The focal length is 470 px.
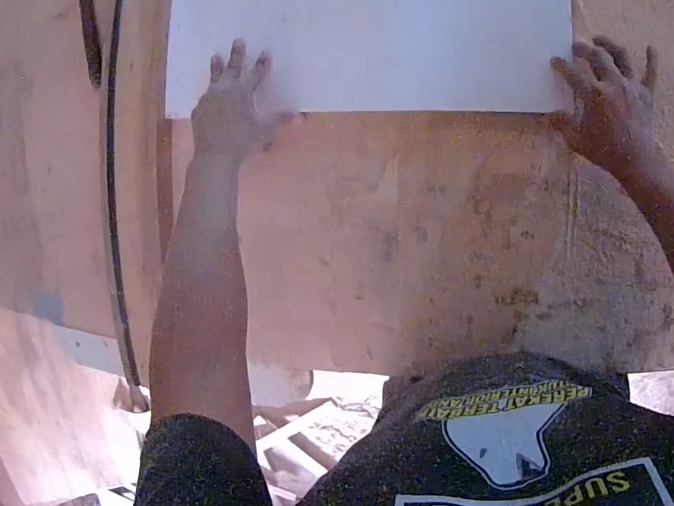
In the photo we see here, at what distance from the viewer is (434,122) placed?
0.530 metres

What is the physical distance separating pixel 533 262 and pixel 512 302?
0.057 m

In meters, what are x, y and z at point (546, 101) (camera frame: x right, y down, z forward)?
(0.239, -0.172, 0.479)

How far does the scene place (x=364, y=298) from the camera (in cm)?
60.2

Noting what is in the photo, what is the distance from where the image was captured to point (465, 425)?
0.984 ft

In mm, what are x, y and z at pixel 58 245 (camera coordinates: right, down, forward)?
(-512, 2, 746)

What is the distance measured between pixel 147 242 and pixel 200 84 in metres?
0.234

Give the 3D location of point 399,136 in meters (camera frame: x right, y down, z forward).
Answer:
(0.073, -0.140, 0.546)

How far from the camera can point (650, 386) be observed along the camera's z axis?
1.169 metres

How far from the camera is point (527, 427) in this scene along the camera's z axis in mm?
283

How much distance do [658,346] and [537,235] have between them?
23.8cm

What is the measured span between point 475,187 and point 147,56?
0.489 metres

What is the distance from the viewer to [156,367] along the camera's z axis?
360mm

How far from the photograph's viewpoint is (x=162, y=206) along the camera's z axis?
62.7 centimetres

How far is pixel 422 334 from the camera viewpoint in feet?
1.938

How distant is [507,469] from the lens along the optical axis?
0.249 m

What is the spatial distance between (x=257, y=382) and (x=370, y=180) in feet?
1.133
